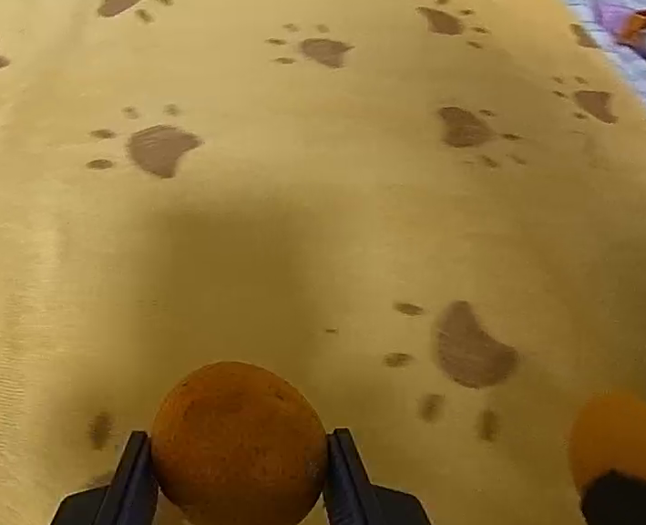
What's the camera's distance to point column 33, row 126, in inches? The camera is 10.8 in from point column 33, row 126.
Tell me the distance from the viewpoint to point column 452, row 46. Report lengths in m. Maybe 0.424 m.
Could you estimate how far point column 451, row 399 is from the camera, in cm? Close to 22.4 cm.
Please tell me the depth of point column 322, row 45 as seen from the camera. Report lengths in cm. Around 38.6 cm.
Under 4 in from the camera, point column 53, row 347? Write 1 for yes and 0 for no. 0
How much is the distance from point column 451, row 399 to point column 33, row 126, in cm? My estimate is 25.4 cm.
